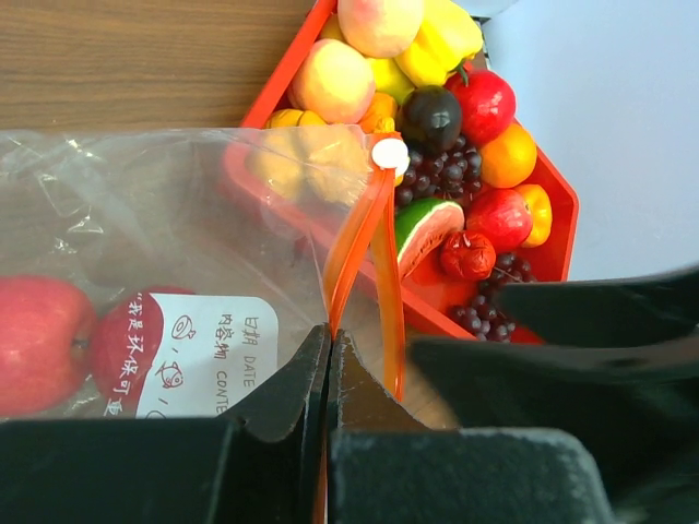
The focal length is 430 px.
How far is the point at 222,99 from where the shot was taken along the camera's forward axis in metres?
0.371

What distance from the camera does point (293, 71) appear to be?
32.6 centimetres

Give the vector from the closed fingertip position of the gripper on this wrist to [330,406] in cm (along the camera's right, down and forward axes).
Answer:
(0.3, 0.4, -6.4)

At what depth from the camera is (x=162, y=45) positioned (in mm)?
345

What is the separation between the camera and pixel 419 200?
0.453 meters

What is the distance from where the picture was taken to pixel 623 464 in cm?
12.1

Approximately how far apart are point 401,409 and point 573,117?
673mm

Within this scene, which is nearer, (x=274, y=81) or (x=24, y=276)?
(x=24, y=276)

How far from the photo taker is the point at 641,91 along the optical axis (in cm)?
55.5

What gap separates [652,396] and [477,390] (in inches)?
2.11

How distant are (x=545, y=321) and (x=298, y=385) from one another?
17.4cm

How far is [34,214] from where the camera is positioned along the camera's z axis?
0.909 ft

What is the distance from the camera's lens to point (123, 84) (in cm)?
32.4

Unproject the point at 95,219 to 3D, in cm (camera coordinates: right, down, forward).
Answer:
(-18.2, -3.2, 29.4)

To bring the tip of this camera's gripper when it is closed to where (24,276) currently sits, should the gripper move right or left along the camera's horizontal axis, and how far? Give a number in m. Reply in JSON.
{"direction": "left", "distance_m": 0.199}

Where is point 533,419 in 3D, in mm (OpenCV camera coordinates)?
(57, 50, 137)

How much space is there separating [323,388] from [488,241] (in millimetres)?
425

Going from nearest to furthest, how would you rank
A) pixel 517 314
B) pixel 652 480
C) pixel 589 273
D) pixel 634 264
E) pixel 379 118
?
pixel 652 480 → pixel 517 314 → pixel 379 118 → pixel 634 264 → pixel 589 273

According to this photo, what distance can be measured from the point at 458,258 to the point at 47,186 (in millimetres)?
380

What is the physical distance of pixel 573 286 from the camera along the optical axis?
213 millimetres

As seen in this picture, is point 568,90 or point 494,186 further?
point 568,90

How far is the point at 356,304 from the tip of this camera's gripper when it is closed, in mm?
286

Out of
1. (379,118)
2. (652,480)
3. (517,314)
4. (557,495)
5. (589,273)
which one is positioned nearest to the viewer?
(557,495)

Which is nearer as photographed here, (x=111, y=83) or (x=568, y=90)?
(x=111, y=83)

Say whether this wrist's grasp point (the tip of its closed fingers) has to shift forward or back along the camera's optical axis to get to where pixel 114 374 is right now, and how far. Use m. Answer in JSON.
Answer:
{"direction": "forward", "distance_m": 0.101}

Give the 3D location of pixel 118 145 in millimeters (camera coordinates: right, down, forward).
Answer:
(-176, -88, 311)

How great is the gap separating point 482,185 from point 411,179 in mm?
134
